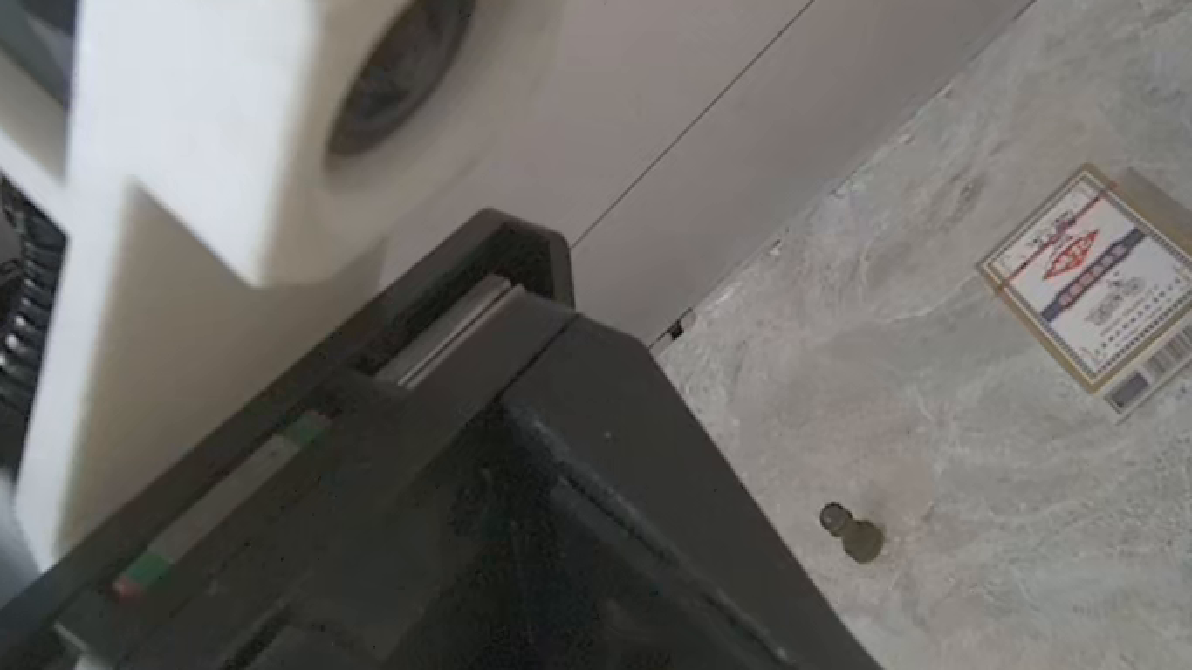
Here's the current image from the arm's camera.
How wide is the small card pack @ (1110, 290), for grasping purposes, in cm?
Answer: roughly 8.3 centimetres
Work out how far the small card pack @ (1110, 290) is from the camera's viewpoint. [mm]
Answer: Looks like 439 millimetres.
